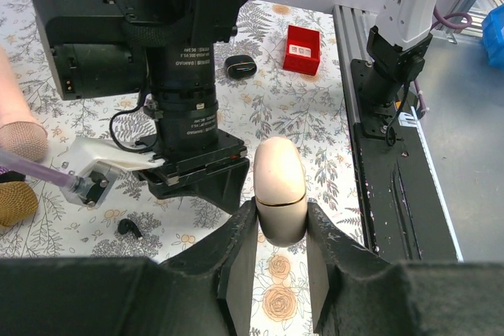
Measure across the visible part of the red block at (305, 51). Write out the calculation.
Real size ≈ 7.0 cm
Edge pixels: (285, 47), (320, 54)
Size in pixels = √((320 - 285)² + (54 - 47)²) = 36 px
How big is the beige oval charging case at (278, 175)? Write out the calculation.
Real size ≈ 5.0 cm
Edge pixels: (276, 136), (284, 247)
Size in pixels = √((284 - 276)² + (247 - 136)²) = 111 px
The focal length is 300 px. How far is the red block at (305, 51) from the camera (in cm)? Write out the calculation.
Distance = focal length · real size / size in pixels = 300 · 7.0 / 36 = 58.3 cm
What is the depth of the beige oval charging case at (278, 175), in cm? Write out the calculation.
Distance = focal length · real size / size in pixels = 300 · 5.0 / 111 = 13.5 cm
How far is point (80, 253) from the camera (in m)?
0.33
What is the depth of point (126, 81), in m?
0.22
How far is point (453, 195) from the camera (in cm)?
47.6
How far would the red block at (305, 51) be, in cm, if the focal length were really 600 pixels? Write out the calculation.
Distance = focal length · real size / size in pixels = 600 · 7.0 / 36 = 116.7 cm
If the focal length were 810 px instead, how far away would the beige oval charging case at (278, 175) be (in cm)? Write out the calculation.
Distance = focal length · real size / size in pixels = 810 · 5.0 / 111 = 36.5 cm
